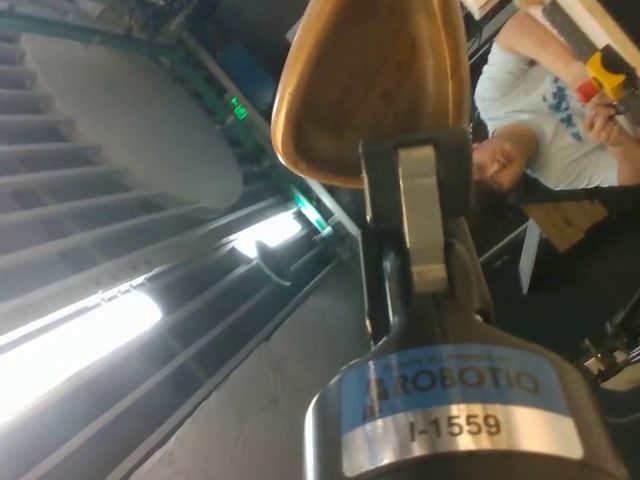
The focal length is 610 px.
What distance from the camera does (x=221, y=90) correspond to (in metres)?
4.753

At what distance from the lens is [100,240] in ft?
9.750

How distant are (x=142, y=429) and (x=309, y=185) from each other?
2.715m

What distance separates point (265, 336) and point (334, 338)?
0.725 meters

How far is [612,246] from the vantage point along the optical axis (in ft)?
10.148

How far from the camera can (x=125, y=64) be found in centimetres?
415.8

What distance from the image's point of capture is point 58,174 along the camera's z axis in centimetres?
298.4

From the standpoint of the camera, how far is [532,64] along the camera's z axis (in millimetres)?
1783

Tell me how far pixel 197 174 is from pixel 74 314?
177.6 centimetres

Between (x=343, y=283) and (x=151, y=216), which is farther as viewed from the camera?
(x=343, y=283)

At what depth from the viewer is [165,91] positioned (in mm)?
4363

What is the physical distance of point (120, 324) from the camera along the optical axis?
2516mm

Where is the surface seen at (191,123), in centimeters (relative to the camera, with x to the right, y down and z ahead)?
(-93.8, -91.2, 437.0)

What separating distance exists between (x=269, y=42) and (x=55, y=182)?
8.305 ft

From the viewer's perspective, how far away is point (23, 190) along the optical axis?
2876mm

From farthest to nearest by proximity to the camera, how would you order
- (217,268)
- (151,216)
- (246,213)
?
(246,213) → (217,268) → (151,216)

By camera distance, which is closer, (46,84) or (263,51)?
(46,84)

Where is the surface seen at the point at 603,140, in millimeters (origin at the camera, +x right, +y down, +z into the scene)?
(691, -271, 1507)

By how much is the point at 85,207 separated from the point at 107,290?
66.9 centimetres

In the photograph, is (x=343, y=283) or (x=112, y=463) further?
(x=343, y=283)

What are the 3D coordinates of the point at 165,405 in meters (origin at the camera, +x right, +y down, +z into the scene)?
(-0.657, 0.649, 2.558)

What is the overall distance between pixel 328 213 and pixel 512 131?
3.027 metres

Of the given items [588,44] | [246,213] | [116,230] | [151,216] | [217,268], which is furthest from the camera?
[246,213]
